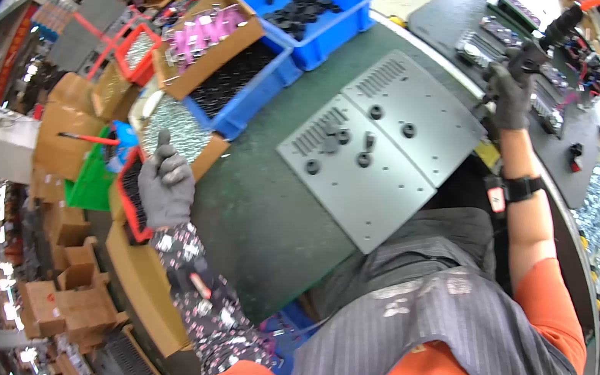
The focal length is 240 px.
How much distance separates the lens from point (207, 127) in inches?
14.50

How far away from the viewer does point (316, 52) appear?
1.249 ft

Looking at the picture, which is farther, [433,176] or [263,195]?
[263,195]

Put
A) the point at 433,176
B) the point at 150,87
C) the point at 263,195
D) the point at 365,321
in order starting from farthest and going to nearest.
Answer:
the point at 150,87 → the point at 263,195 → the point at 433,176 → the point at 365,321

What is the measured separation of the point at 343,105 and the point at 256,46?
229mm

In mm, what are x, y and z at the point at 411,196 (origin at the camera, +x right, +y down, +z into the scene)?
(171, 14, 332)

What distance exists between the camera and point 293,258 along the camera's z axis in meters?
0.382

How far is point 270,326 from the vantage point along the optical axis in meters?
0.706

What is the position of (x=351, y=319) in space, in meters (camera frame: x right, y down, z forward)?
(0.067, 0.176, 0.272)

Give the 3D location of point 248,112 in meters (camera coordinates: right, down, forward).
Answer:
(-0.096, -0.140, 0.413)

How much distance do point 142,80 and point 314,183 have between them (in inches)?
21.85

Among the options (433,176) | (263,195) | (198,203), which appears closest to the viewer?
(433,176)

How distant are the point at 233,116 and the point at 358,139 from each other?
0.215 metres

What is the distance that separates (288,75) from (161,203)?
0.311 m

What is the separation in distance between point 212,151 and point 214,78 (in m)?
0.153

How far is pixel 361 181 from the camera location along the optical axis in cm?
35.3

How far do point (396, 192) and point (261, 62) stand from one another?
1.164 feet

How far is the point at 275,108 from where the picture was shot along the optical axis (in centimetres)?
43.2

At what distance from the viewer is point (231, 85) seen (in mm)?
431

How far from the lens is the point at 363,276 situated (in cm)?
42.0

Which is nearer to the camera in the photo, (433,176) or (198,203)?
(433,176)

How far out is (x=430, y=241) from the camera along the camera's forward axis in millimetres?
415

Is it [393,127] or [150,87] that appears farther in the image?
[150,87]
